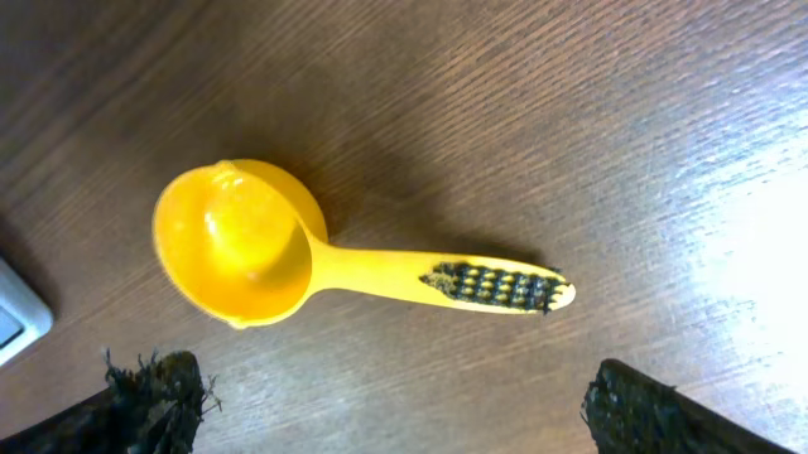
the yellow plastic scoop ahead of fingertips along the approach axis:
81 mm.
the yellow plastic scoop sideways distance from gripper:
Left by 64 mm.
